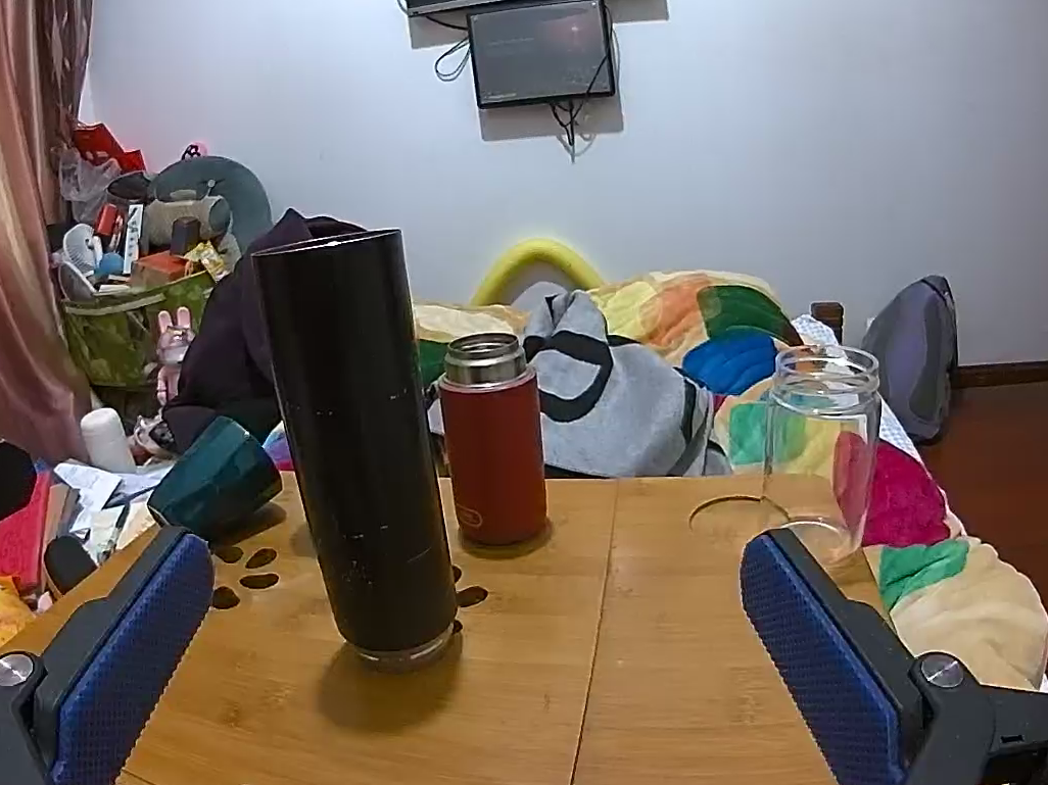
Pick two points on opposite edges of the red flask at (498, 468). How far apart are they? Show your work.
Actual size ≈ 13.8 cm
Endpoints: (479, 334), (510, 547)
Apparent size = √((510 - 479)² + (547 - 334)²) = 215 px
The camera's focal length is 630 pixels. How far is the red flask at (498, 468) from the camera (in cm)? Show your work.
Depth = focal length × actual size / apparent size = 630 × 13.8 / 215 = 40.4 cm
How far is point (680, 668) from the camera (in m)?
0.270
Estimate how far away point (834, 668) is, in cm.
7.3
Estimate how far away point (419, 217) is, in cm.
197.4
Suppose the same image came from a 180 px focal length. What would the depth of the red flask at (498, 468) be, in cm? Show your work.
Depth = focal length × actual size / apparent size = 180 × 13.8 / 215 = 11.6 cm
